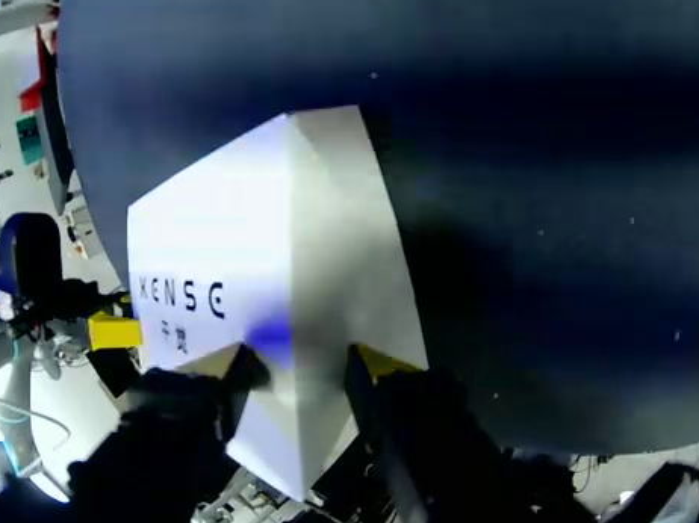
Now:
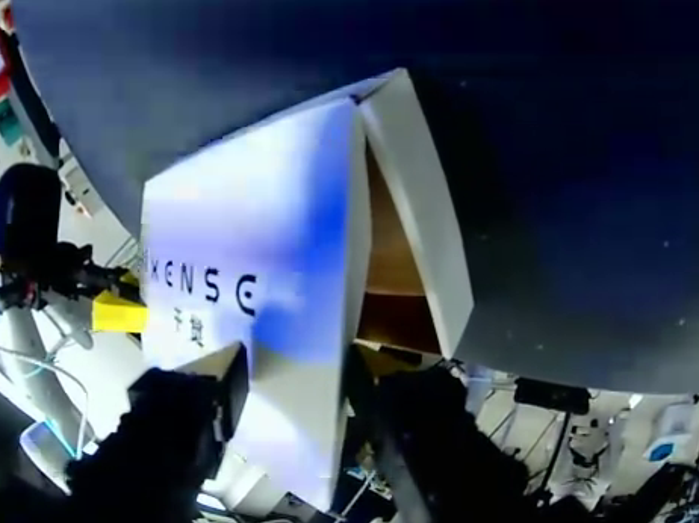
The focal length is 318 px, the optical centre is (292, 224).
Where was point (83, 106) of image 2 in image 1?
[97, 130]
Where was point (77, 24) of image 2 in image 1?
[107, 50]
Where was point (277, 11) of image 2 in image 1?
[245, 41]
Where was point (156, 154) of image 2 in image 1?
[145, 180]
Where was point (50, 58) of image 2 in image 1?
[80, 79]
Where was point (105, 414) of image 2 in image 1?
[59, 451]
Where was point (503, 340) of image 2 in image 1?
hidden
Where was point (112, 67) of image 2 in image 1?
[125, 92]
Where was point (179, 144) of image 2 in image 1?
[163, 168]
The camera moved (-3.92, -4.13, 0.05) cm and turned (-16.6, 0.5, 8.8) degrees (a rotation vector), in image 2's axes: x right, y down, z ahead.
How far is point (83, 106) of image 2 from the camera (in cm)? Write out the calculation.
Match in image 1: (97, 130)
Lens distortion: too large to triangulate
Estimated depth ≈ 35.3 cm
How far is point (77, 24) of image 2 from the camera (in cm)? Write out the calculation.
Match in image 1: (107, 50)
Lens distortion: too large to triangulate
Estimated depth ≈ 22.4 cm
